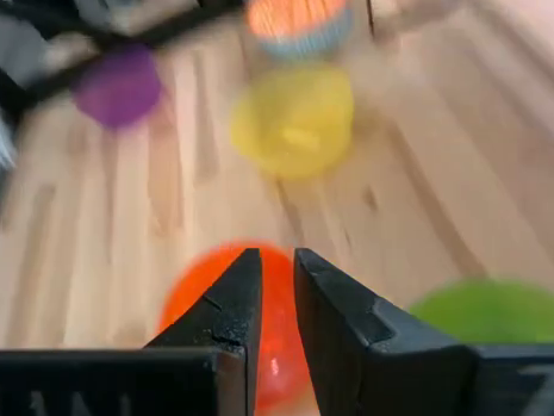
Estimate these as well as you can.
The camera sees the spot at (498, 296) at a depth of 23.4 centimetres.
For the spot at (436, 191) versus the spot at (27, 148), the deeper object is the spot at (27, 148).
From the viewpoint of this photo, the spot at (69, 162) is 50.2 centimetres away.
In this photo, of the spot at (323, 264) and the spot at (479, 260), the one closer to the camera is the spot at (323, 264).
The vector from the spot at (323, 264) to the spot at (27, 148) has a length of 61.3 centimetres.
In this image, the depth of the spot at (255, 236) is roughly 34.4 centimetres.
